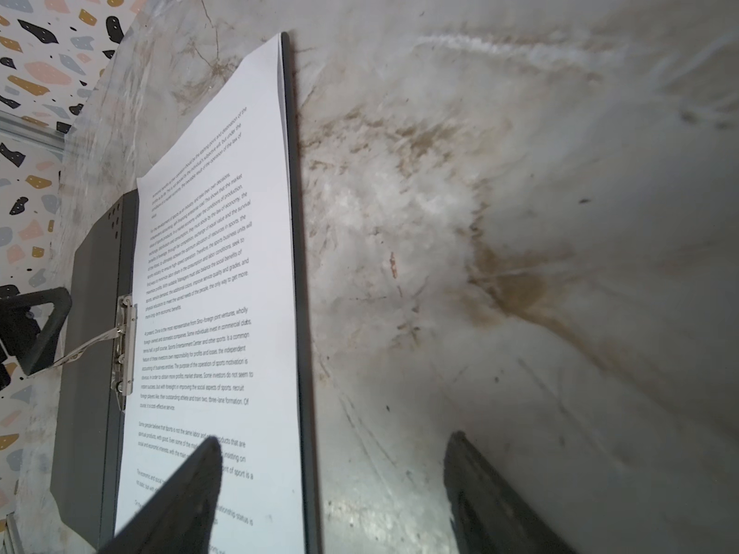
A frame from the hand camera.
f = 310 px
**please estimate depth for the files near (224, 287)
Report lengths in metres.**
Roughly 0.179 m from the viewpoint.

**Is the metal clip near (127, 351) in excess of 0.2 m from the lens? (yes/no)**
Yes

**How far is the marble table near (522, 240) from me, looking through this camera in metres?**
Around 0.098 m.

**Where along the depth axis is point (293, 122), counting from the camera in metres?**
Roughly 0.160 m.

